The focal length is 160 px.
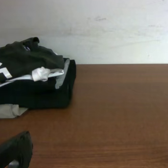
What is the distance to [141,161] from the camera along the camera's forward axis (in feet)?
0.819

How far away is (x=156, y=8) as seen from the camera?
1.617 feet

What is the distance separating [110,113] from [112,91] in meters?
0.097

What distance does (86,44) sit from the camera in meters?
0.599

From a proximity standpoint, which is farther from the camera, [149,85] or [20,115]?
[149,85]

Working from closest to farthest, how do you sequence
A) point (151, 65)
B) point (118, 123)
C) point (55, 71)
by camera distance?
point (118, 123)
point (55, 71)
point (151, 65)

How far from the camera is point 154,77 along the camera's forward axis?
0.491 meters

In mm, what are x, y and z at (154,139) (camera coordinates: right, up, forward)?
(137, -107, 283)

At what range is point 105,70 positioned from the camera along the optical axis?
57.3 cm

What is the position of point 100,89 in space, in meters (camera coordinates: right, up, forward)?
(0.049, -0.017, 0.459)

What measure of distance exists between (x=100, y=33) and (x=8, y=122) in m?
0.404

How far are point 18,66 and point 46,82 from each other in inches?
3.00

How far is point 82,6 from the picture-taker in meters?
0.535

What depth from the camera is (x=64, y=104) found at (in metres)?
0.384

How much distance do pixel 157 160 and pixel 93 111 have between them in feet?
0.579

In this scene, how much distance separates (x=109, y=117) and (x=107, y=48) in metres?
0.322

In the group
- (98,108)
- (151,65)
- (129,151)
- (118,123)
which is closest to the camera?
(129,151)

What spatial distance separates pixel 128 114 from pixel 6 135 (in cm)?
26.2

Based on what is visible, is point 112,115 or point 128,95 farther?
point 128,95

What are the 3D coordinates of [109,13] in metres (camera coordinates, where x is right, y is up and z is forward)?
(0.090, 0.244, 0.529)

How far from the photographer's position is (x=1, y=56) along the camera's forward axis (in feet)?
1.518

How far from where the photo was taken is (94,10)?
53.4 cm

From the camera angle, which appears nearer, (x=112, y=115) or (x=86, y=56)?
(x=112, y=115)
